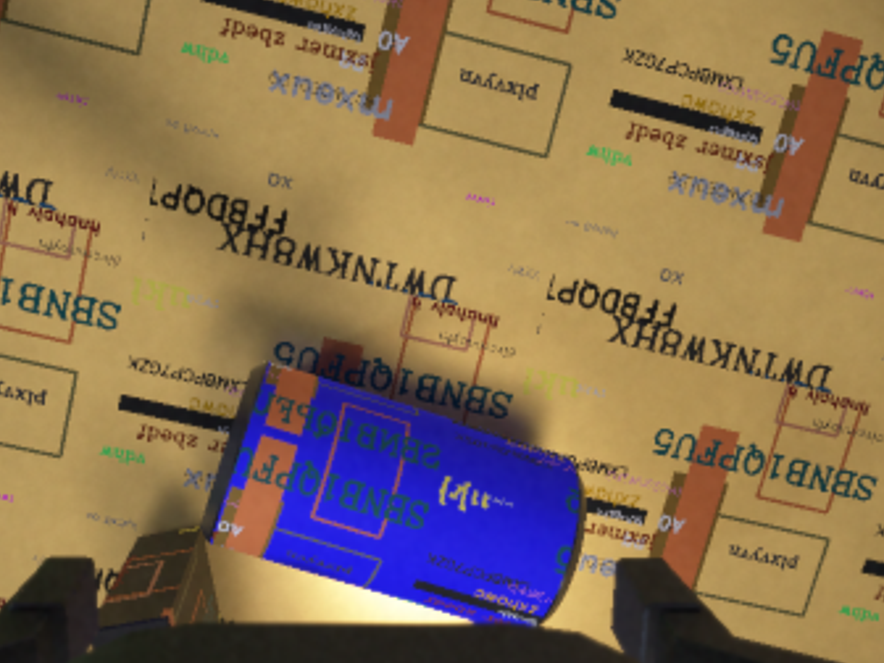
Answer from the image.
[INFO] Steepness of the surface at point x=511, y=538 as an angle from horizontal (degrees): 15
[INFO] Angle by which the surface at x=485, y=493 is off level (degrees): 35
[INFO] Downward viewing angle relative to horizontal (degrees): 79
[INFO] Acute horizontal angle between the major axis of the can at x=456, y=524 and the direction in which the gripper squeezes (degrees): 18
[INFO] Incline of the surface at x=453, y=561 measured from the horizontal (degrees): 8
